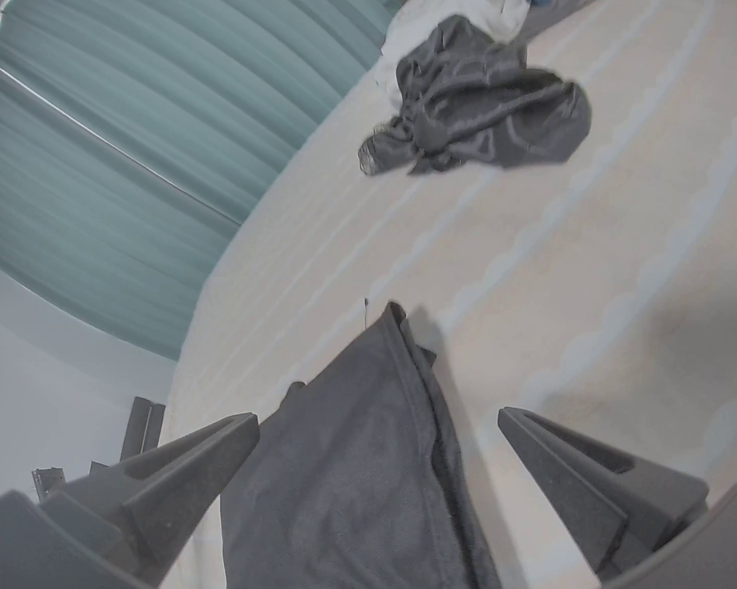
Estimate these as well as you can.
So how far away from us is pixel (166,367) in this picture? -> 2106 mm
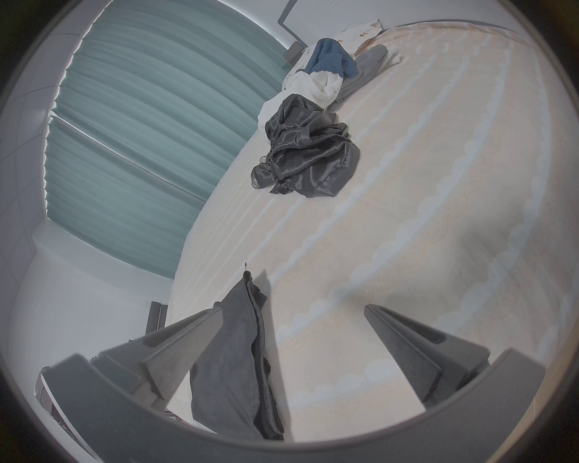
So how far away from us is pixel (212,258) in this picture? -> 479 mm
